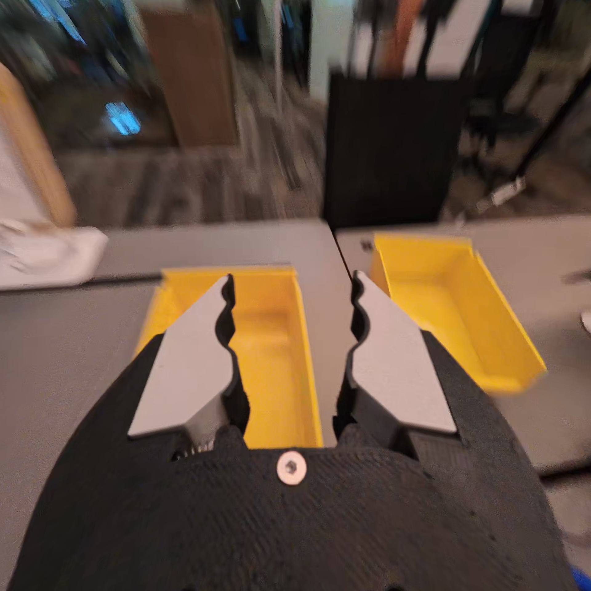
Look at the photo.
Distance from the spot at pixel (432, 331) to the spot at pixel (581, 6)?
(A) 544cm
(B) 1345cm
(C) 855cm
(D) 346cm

(A) 544cm

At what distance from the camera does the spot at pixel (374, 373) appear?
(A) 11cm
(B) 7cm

(B) 7cm

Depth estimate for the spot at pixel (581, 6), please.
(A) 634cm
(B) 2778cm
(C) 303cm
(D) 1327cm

(C) 303cm

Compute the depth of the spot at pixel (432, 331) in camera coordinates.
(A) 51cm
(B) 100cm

(A) 51cm

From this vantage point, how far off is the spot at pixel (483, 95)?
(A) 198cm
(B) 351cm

(A) 198cm

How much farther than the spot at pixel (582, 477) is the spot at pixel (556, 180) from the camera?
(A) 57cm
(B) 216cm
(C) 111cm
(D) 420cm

(B) 216cm

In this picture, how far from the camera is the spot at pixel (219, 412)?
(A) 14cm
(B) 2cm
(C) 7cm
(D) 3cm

(C) 7cm

